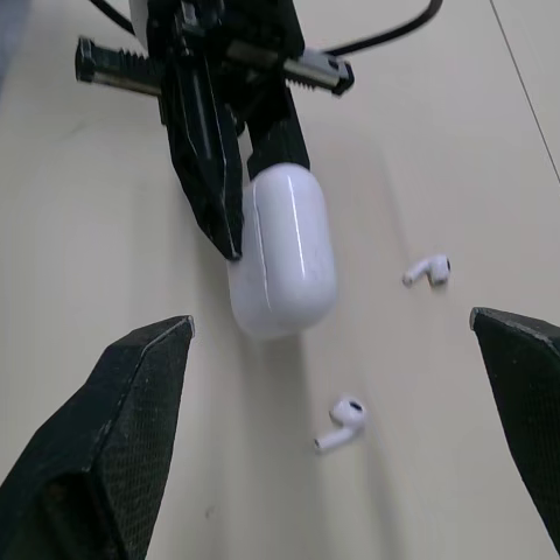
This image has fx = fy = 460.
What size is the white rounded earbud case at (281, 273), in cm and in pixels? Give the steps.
True span ≈ 5.6 cm
Edge pixels: (269, 168), (288, 334)
Apparent span = √((288 - 269)² + (334 - 168)²) = 167 px
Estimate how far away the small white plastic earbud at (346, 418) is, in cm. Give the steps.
True span ≈ 2.8 cm
Edge pixels: (330, 449), (357, 400)
Apparent span = √((357 - 330)² + (449 - 400)²) = 56 px
Depth = focal length · true span / apparent span = 460 · 2.8 / 56 = 23.0 cm
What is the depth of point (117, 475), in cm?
6.2
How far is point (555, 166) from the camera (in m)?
0.37
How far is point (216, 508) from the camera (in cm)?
19.8
